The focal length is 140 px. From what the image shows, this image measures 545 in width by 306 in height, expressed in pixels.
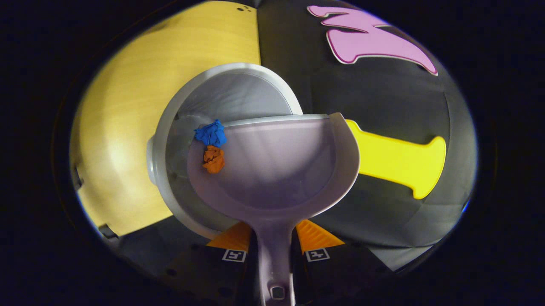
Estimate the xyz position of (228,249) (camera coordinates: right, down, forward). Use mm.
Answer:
(-29, 69, 65)

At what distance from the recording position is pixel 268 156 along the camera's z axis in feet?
0.550

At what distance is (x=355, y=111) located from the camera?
0.256m

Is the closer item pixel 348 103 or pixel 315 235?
pixel 315 235

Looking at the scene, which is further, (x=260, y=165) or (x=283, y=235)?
(x=260, y=165)

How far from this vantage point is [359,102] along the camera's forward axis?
23.9cm

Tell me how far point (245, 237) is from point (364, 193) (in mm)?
337

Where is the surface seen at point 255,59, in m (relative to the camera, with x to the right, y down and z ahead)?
(-0.069, -0.432, 0.404)

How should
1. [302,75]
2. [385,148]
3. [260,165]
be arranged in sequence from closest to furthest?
[260,165] → [385,148] → [302,75]

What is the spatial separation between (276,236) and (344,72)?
0.370 m

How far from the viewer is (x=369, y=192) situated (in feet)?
0.927

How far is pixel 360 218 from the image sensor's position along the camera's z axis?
31.4cm

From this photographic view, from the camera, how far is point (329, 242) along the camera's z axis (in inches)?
2.97

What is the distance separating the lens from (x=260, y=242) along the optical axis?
0.282 ft

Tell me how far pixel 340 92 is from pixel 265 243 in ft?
1.149

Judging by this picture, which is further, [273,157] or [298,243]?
[273,157]

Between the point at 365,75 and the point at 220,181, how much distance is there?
364 mm

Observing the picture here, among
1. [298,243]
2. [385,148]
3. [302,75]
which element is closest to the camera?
[298,243]

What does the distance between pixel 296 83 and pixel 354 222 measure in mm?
520

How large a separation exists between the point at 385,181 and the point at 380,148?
0.095 m

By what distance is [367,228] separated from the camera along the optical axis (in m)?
0.302

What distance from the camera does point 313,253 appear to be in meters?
0.060

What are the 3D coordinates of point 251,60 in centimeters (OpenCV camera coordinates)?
(-8.2, -41.7, 39.1)
